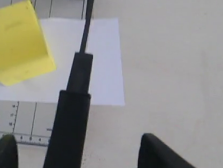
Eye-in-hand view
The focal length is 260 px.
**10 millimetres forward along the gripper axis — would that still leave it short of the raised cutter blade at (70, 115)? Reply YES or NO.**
YES.

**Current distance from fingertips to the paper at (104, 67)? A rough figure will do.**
About 23 centimetres.

